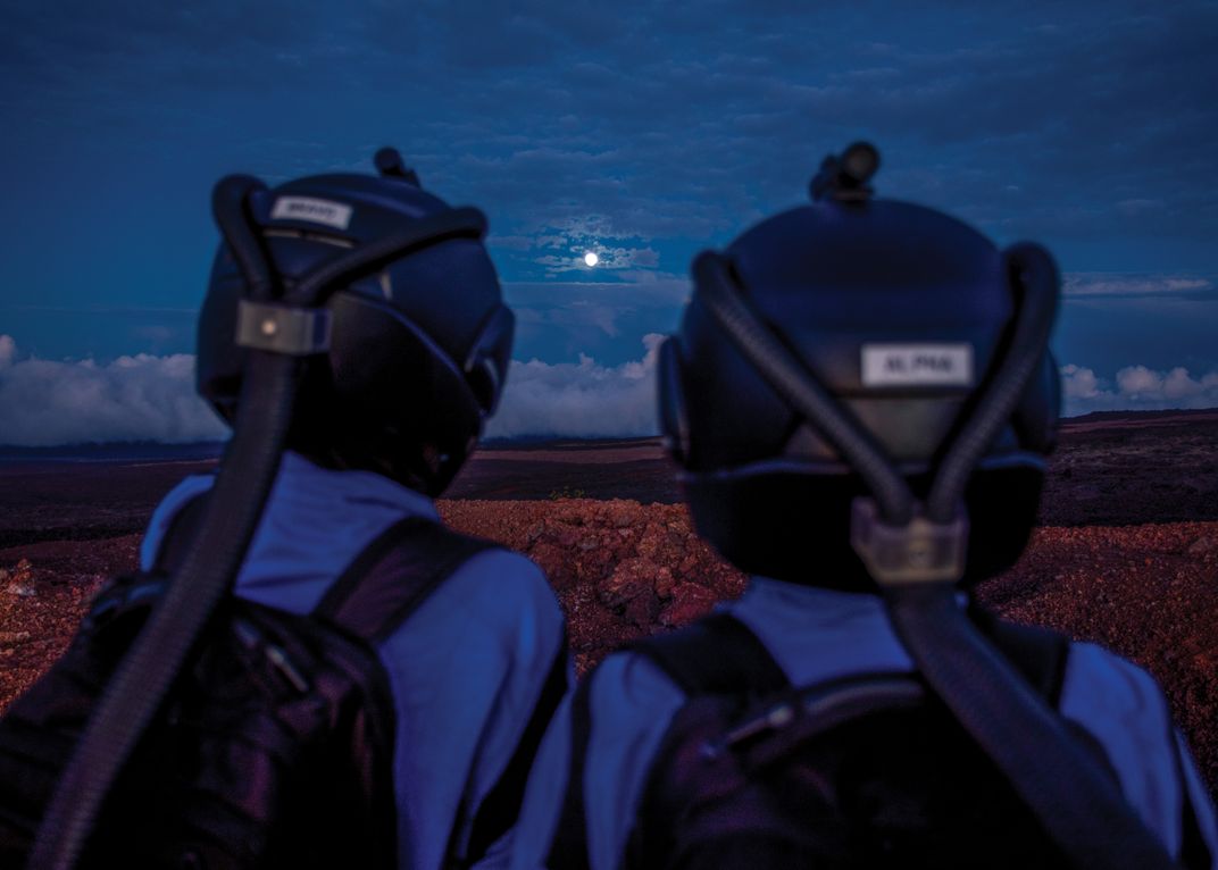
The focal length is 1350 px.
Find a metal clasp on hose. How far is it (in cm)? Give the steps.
Location: (909, 545)
Opposite edges: (850, 534), (964, 557)
Span in pixels = √((964 - 850)² + (557 - 534)²) = 116 px
Real span ≈ 7.3 cm
Depth = focal length · real span / span in pixels = 1350 · 7.3 / 116 = 85.0 cm
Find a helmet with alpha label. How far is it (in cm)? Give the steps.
Location: (865, 367)
Opposite edges: (715, 542), (982, 235)
Span in pixels = √((982 - 715)² + (542 - 235)²) = 407 px
Real span ≈ 28.2 cm
Depth = focal length · real span / span in pixels = 1350 · 28.2 / 407 = 93.5 cm
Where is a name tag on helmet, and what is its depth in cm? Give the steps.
Location: (917, 365)
Opposite edges: (862, 365), (972, 365)
Span in pixels = 972 - 862 = 110 px
Real span ≈ 7.2 cm
Depth = focal length · real span / span in pixels = 1350 · 7.2 / 110 = 88.4 cm
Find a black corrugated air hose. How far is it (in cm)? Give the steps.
Location: (1007, 378)
Opposite edges: (941, 523), (1050, 257)
Span in pixels = √((1050 - 941)² + (523 - 257)²) = 287 px
Real span ≈ 18.6 cm
Depth = focal length · real span / span in pixels = 1350 · 18.6 / 287 = 87.5 cm
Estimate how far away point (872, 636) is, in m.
0.91
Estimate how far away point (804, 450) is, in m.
0.91
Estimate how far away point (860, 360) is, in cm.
88.2
